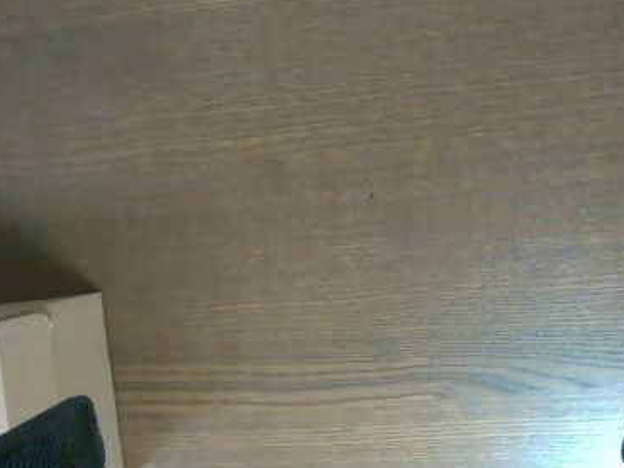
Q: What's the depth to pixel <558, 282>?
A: 0.342 m
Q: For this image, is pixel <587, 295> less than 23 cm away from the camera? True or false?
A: False
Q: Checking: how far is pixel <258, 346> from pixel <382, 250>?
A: 0.106 m
